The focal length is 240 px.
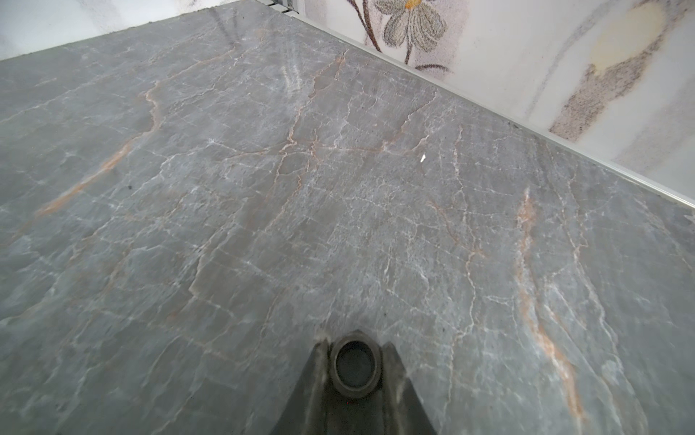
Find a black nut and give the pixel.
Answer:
(353,392)

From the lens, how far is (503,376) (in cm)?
10.4

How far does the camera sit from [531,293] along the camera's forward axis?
0.415ft

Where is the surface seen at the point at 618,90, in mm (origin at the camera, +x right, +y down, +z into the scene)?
(245, -109, 226)

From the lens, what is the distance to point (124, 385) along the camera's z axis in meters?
0.091

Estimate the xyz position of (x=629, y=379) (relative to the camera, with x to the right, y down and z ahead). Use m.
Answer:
(0.123, 0.069, 0.109)

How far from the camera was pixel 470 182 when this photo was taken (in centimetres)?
16.7

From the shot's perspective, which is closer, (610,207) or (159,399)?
(159,399)

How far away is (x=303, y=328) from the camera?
0.352 ft

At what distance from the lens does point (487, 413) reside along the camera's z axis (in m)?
0.097

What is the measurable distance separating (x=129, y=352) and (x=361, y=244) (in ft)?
0.351

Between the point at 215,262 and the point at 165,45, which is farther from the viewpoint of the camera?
the point at 165,45

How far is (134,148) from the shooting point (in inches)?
6.12

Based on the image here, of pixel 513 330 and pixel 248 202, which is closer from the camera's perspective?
pixel 513 330

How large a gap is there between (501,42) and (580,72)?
79 mm

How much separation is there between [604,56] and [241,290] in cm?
34.2

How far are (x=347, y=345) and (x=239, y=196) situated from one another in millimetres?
99

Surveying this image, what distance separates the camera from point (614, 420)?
0.100 m
